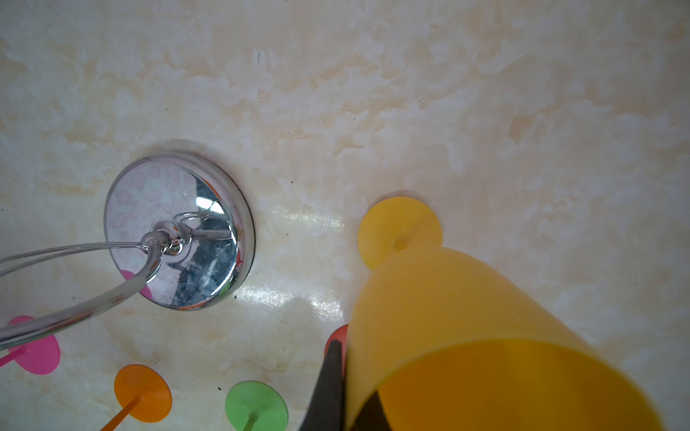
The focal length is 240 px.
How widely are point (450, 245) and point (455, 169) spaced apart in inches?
2.49

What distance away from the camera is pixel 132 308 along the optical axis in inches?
10.68

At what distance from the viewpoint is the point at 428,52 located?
0.628 feet

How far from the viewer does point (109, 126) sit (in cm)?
23.4

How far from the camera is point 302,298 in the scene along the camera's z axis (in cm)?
24.4

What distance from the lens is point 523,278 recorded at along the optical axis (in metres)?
0.215

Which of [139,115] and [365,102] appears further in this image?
[139,115]

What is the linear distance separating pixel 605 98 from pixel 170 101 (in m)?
0.362

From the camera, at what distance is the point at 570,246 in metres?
0.205

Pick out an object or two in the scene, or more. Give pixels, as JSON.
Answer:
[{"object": "yellow wine glass", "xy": [466, 317]}]

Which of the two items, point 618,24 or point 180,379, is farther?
point 180,379

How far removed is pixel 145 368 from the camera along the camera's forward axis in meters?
0.284

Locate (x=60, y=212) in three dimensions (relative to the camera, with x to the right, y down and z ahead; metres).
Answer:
(-0.303, -0.005, 0.259)

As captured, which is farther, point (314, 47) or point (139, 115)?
point (139, 115)

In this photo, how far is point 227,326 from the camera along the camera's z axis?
26.0 cm

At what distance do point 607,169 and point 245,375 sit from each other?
386 millimetres

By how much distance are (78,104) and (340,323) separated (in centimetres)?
32.7

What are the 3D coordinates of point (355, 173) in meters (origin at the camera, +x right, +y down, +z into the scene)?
(0.011, -0.036, 0.215)
